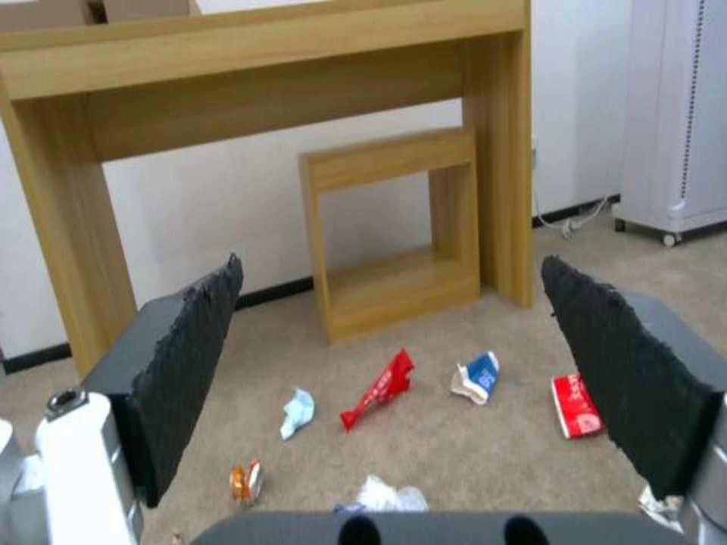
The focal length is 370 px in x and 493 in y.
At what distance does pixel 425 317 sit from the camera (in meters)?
1.298

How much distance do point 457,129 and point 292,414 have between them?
0.905m

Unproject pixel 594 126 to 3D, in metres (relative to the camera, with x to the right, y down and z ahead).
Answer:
(1.223, -0.571, 1.917)

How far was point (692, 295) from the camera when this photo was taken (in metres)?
1.145

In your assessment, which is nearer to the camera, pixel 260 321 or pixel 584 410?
pixel 584 410

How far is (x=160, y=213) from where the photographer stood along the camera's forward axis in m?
1.490

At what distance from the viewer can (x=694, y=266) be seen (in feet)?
4.272

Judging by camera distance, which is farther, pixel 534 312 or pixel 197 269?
pixel 197 269

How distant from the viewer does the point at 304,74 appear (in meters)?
1.259

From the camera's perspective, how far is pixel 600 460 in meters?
0.698

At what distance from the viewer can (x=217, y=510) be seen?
74.1 centimetres

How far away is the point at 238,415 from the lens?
994 millimetres

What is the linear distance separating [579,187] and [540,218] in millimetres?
281

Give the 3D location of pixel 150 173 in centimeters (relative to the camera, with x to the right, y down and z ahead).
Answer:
(-86.9, -29.1, 145.8)

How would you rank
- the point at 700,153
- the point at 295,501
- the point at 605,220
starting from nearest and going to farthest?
the point at 295,501 < the point at 700,153 < the point at 605,220

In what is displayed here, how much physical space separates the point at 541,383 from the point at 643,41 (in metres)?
1.255

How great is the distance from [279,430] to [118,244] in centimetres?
77.9

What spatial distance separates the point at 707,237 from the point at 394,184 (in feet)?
4.323

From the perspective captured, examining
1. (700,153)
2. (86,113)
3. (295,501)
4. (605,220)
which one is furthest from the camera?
(605,220)

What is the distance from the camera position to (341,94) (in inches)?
51.47

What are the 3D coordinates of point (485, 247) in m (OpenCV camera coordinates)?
(0.465, -0.065, 1.398)

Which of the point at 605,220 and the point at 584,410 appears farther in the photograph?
the point at 605,220

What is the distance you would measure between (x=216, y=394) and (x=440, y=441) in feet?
2.232
